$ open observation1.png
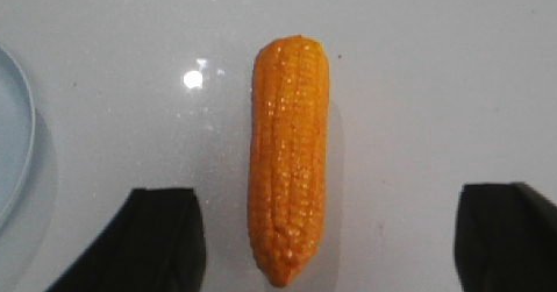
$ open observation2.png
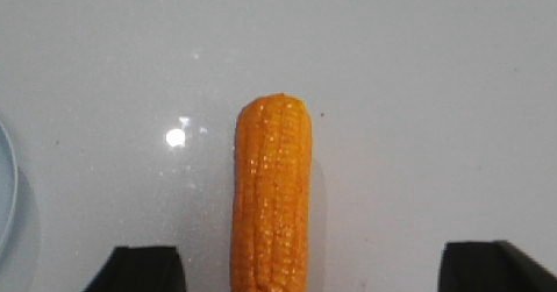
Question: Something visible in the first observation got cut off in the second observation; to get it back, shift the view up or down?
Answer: Down

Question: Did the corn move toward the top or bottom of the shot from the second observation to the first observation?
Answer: Top

